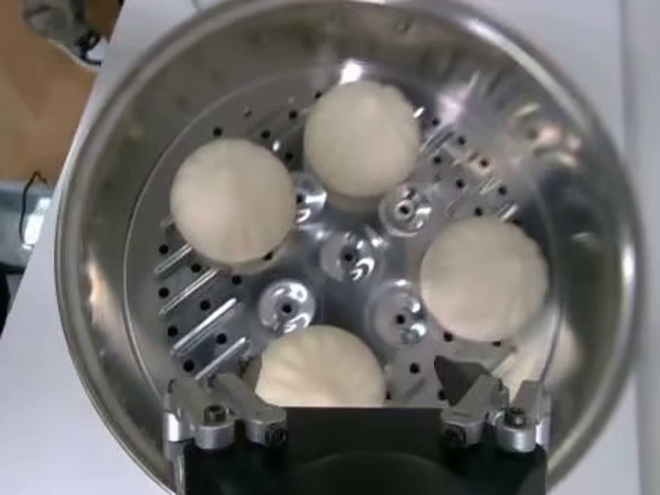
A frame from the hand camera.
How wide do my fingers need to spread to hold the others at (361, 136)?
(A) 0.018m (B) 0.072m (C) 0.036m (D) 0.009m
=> (B) 0.072m
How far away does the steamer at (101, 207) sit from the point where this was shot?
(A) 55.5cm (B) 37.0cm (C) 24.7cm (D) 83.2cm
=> (C) 24.7cm
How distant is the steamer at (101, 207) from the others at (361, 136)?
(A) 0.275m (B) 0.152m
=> (B) 0.152m
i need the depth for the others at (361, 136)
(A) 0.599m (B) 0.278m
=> (B) 0.278m
